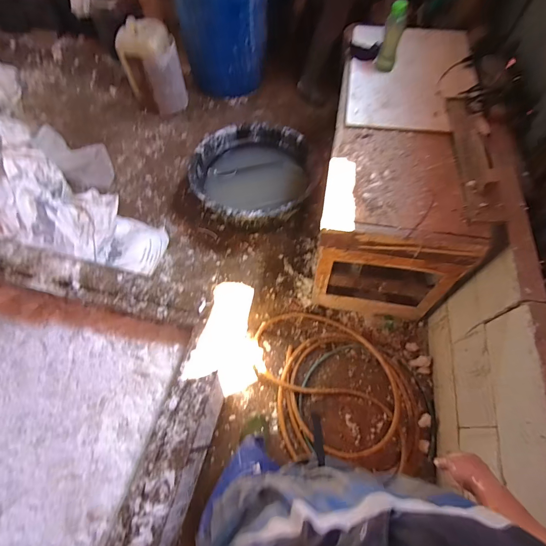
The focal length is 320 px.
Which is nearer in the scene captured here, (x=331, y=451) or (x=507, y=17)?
(x=331, y=451)

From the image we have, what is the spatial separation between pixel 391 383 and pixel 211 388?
0.767 m

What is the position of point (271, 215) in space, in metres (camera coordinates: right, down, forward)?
(-0.006, -0.284, 1.581)

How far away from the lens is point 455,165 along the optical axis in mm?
1152

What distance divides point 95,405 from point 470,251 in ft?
4.699

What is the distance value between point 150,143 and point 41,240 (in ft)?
3.670

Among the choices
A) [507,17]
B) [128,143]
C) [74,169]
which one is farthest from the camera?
[128,143]

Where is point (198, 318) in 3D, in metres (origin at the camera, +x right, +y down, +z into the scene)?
(-0.275, 0.169, 1.185)

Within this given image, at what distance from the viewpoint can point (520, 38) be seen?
1.382 m

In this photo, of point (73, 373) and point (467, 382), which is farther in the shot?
point (73, 373)

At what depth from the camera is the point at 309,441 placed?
4.255ft

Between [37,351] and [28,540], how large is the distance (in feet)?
2.062

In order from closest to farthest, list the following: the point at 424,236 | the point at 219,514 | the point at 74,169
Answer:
the point at 424,236 → the point at 219,514 → the point at 74,169

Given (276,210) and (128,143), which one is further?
(128,143)

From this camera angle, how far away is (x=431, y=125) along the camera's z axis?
1.267 meters

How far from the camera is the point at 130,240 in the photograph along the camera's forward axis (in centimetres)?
162.2

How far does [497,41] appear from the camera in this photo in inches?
60.09

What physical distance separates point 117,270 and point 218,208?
55.4 centimetres

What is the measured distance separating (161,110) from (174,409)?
216.1 centimetres

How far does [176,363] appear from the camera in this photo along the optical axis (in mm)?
1229

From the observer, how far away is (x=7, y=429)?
3.829 ft

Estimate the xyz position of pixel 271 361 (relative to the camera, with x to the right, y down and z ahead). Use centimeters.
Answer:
(-0.6, 39.6, 143.1)

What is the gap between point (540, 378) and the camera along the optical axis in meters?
0.807
